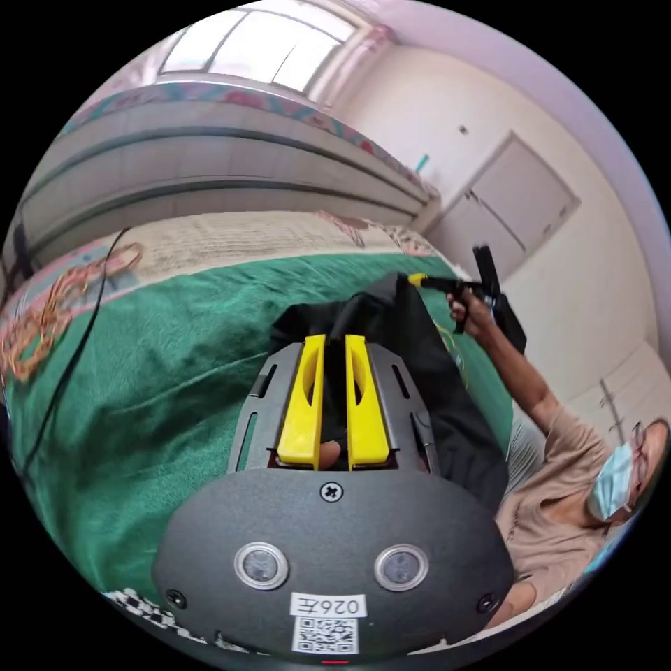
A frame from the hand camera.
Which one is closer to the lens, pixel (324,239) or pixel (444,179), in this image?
pixel (324,239)
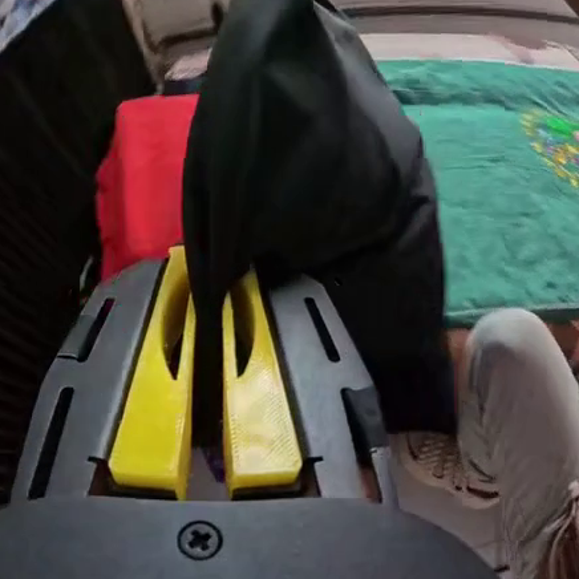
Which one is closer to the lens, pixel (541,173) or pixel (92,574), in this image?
pixel (92,574)
